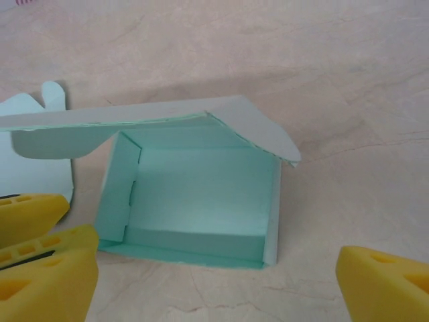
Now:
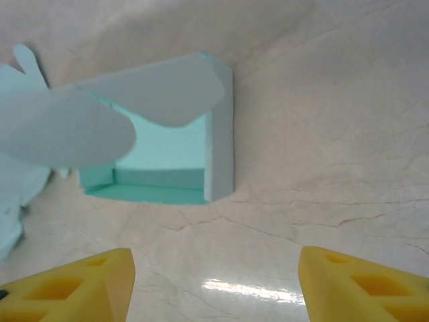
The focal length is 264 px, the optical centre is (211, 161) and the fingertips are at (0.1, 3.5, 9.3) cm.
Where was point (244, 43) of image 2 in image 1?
[297, 136]
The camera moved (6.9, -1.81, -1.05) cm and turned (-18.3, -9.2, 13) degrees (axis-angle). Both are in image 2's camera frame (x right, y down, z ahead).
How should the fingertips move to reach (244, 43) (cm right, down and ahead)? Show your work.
In image 1: (297, 136)
Lens distortion: small
With the camera's turn undone = (297, 136) rotated by (18.3, 9.2, -13) degrees = (339, 12)
Shift in x = 339 - 244 = 95 px
Pixels from centre = 339 - 211 = 128 px
Depth = (focal length * move right - pixels from centre * move ahead) / shift = (264 * 6.9 - 128 * (-1.05)) / 95 = (1821.6 - (-134.4)) / 95 = 1956 / 95 = 20.6 cm
Right of the camera = (x - centre x) * depth / focal length = (244 - 211) * 20.6 / 264 = 2.6 cm
Down from the camera = (y - centre y) * depth / focal length = (43 - 161) * 20.6 / 264 = -9.2 cm
Offset = (right, down, depth) - fingertips = (2.6, -9.2, 20.6) - (0.1, 3.5, 9.3) = (2.5, -12.7, 11.3) cm
Would closing now pinch that exact spot? no
